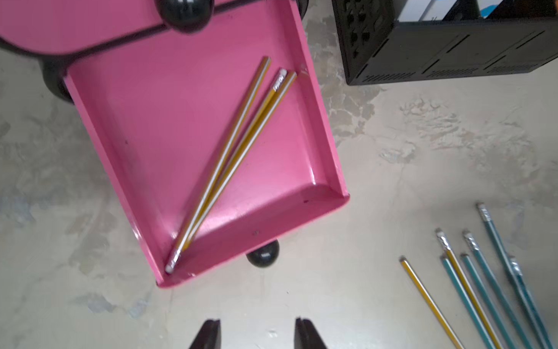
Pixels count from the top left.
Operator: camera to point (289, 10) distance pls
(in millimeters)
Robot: About 199 mm from the camera.
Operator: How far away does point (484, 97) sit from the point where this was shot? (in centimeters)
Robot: 34.4 cm, roughly.
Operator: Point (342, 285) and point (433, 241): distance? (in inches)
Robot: The distance is about 4.5 in.
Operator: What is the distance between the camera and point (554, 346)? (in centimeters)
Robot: 29.4 cm or so.
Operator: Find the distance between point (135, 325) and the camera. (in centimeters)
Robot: 22.7 cm, roughly.
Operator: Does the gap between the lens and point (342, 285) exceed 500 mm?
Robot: No
